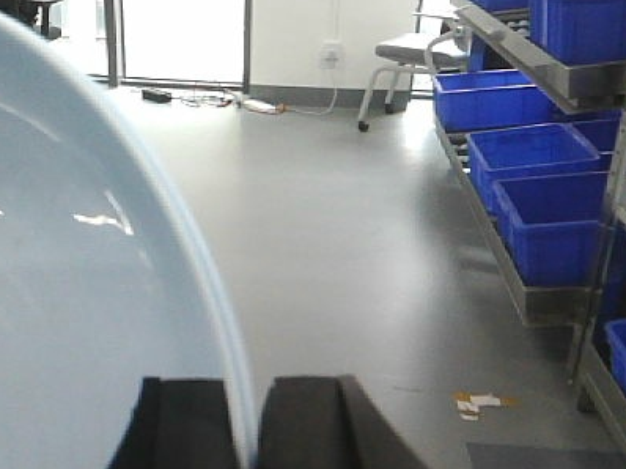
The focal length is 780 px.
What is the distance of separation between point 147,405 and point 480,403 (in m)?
1.903

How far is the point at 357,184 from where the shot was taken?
3.375 m

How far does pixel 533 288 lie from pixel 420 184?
1.463 m

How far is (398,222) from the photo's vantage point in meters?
2.992

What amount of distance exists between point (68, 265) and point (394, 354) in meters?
1.994

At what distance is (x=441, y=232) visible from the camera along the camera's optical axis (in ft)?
9.562

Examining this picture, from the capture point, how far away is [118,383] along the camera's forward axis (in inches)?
5.70

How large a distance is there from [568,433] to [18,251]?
72.75 inches

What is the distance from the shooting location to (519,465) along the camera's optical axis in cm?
171.6

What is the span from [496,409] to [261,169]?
1.890 metres

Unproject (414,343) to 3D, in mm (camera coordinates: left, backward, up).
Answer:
(-273, -2158, -297)

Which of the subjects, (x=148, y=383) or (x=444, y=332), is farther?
(x=444, y=332)

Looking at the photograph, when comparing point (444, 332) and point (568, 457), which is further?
point (444, 332)

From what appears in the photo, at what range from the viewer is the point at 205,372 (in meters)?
0.135

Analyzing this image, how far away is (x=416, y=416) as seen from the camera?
1846 mm

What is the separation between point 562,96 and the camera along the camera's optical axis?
1.836m

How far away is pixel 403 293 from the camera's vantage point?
7.994 ft

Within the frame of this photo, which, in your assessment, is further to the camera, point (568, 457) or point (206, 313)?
point (568, 457)

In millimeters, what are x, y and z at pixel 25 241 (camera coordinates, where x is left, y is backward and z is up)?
(56, -148, -1)

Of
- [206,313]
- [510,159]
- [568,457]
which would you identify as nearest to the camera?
[206,313]

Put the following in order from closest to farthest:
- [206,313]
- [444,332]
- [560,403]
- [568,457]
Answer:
[206,313], [568,457], [560,403], [444,332]

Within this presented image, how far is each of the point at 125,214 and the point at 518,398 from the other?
1914 millimetres

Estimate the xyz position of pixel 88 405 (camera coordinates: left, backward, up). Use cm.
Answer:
(4.2, -14.5, -3.2)
